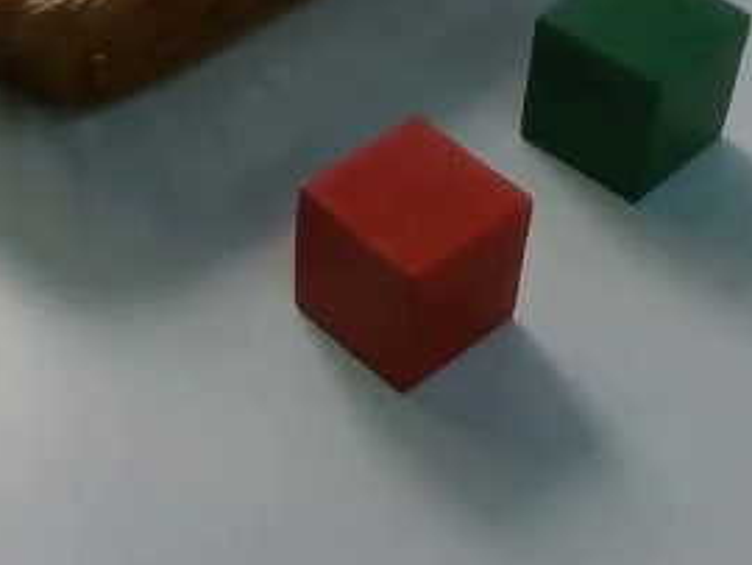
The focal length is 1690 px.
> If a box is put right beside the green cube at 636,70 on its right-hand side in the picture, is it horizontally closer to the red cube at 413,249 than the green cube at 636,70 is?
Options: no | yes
no
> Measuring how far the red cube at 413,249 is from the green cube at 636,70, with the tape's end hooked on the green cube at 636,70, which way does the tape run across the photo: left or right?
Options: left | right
left
